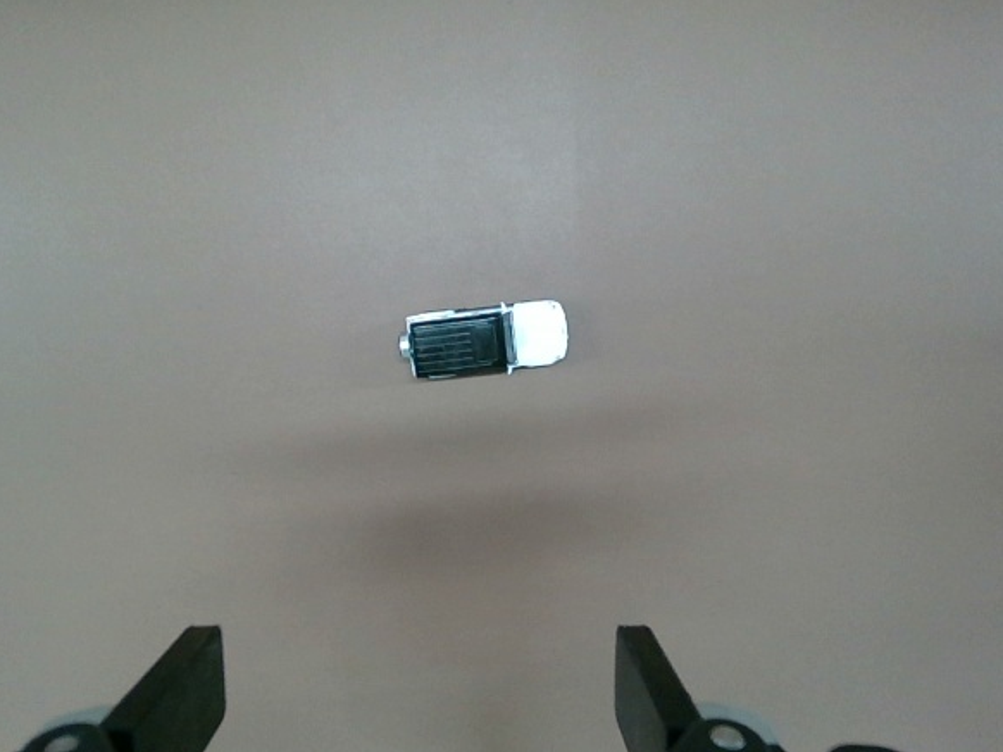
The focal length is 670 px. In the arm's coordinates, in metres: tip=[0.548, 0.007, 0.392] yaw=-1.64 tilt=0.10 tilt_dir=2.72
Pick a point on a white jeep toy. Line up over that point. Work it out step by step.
White jeep toy: pixel (481, 342)
Where the gripper would land: (466, 380)
Offset right in the image ~ 0.013 m
Offset up in the image ~ 0.032 m
Image right, in the arm's axes = (cos(yaw), sin(yaw)) = (cos(-1.64), sin(-1.64)) = (-0.069, -0.998)
Image up, in the arm's axes = (-sin(yaw), cos(yaw)) = (0.998, -0.069)
Move = offset right * image right + offset up * image up = 0.013 * (-0.069, -0.998) + 0.032 * (0.998, -0.069) = (0.031, -0.015) m
New position = tip + move = (0.548, 0.007) + (0.031, -0.015) = (0.579, -0.008) m
Distance to move = sqrt(0.031**2 + (-0.015)**2) = 0.034 m
Already lined up (within 0.02 m)? 0.034 >= 0.02, so no
